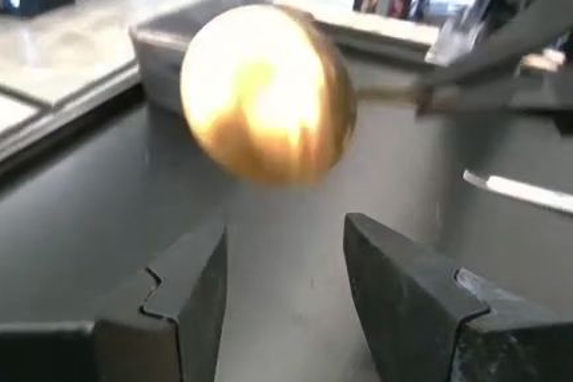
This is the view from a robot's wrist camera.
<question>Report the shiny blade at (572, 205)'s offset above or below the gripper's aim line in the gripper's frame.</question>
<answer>Down: 4.4 in</answer>
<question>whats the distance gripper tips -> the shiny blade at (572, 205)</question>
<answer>Approximately 15.0 in</answer>
